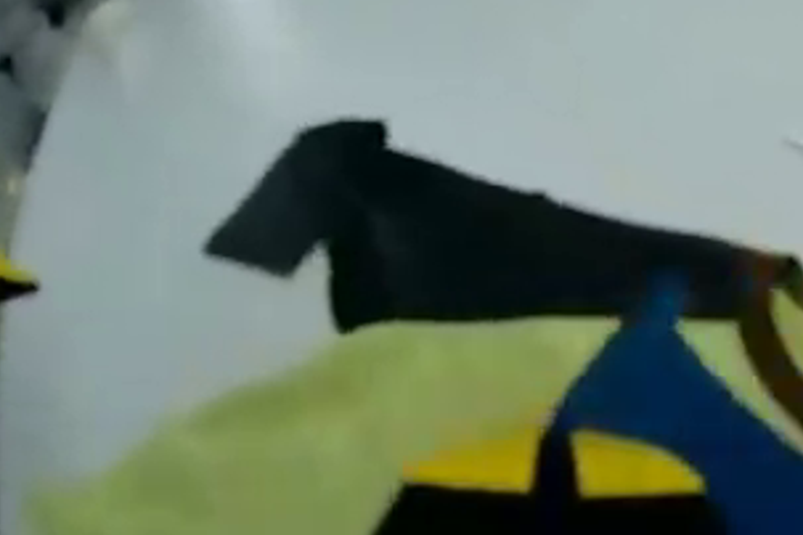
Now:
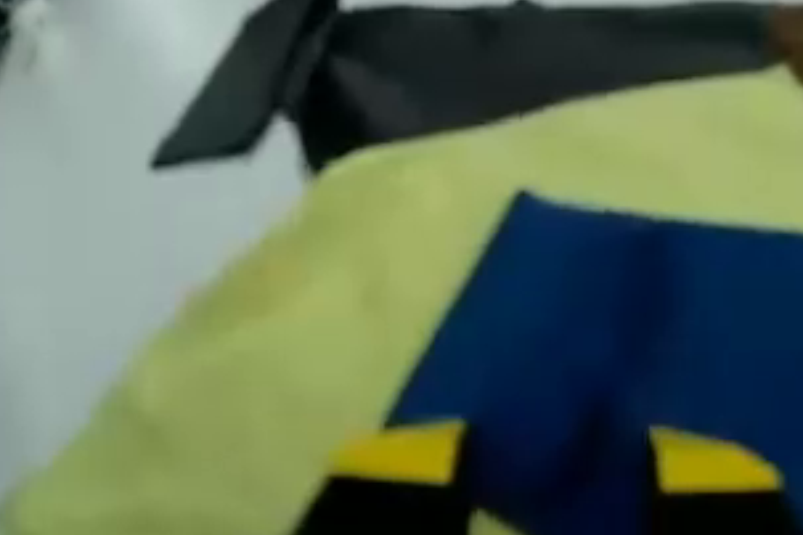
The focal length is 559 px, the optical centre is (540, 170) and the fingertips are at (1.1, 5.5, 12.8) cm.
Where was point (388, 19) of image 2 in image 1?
[418, 176]
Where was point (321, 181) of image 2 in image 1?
[341, 341]
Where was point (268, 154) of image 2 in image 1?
[304, 277]
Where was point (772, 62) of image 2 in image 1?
[727, 317]
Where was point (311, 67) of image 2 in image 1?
[347, 205]
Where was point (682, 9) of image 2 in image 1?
[669, 236]
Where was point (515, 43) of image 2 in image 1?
[518, 236]
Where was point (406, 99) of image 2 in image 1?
[419, 272]
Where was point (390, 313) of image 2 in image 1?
[380, 465]
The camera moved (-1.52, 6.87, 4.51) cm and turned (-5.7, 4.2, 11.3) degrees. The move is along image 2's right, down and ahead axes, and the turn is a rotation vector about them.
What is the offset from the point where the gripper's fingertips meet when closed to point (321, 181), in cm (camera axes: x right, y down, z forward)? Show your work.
Match in image 1: (341, 341)
Lens distortion: too large to triangulate
Depth by eye ~ 19.7 cm
Right of the camera ~ -8.1 cm
Down from the camera ~ 0.4 cm
From the fingertips = (right, down, depth) - fingertips = (-8.1, 0.4, 19.7) - (1.1, 5.5, 12.8) = (-9.2, -5.1, 6.9) cm
Would closing now pinch that exact spot? no
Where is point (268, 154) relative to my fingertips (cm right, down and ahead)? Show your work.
Match in image 1: (304, 277)
Lens distortion: too large to triangulate
Depth by eye ~ 23.6 cm
Right of the camera ~ -12.5 cm
Down from the camera ~ -0.7 cm
From the fingertips = (right, down, depth) - fingertips = (-12.5, -0.7, 23.6) - (1.1, 5.5, 12.8) = (-13.6, -6.2, 10.8) cm
Would closing now pinch that exact spot? no
